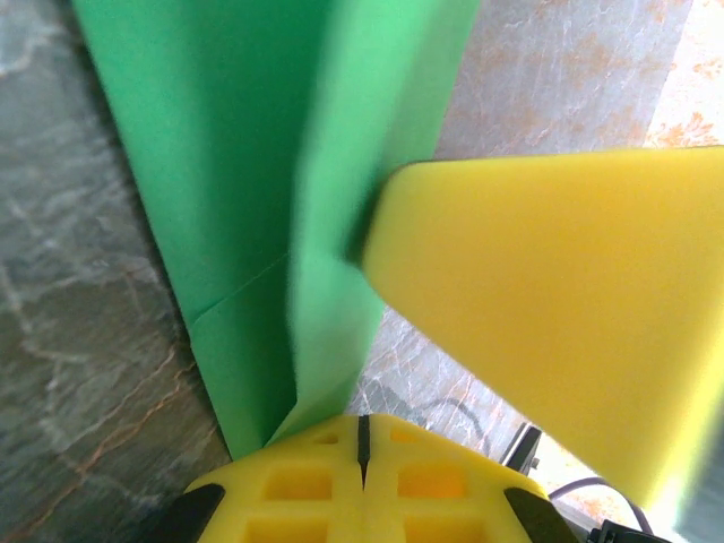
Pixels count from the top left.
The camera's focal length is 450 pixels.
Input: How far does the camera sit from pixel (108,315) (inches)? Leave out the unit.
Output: 1.8
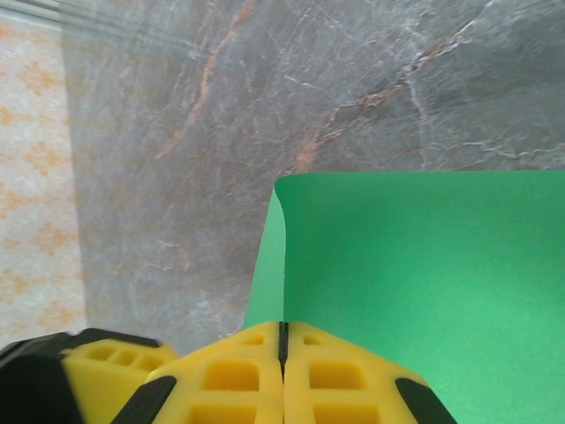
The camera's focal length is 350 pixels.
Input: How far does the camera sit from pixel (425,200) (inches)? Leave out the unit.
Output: 4.9
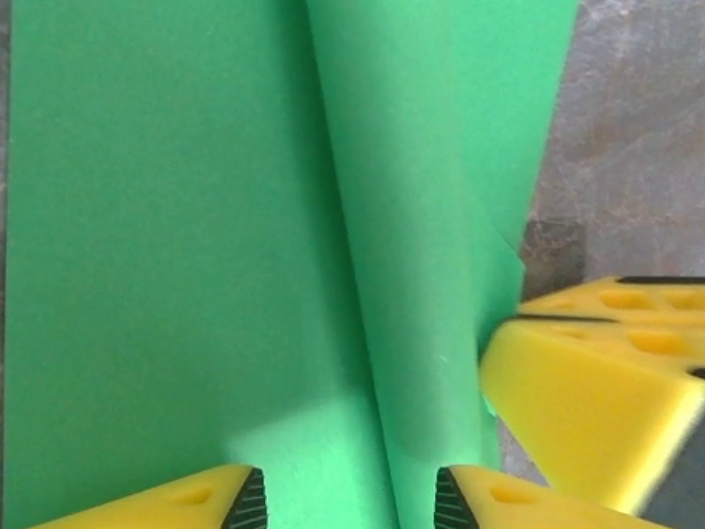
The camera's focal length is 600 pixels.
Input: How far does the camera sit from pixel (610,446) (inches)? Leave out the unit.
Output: 3.9
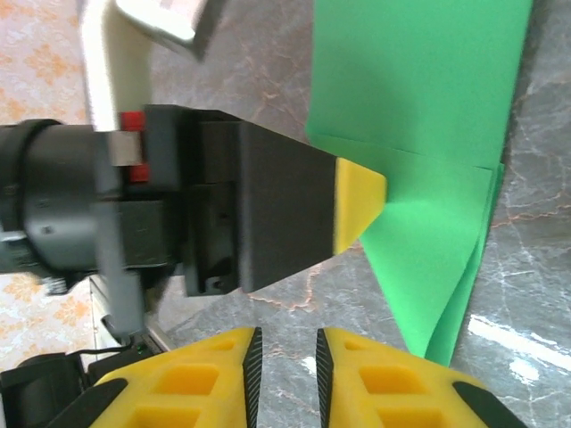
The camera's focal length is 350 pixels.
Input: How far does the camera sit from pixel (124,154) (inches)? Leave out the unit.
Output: 3.7
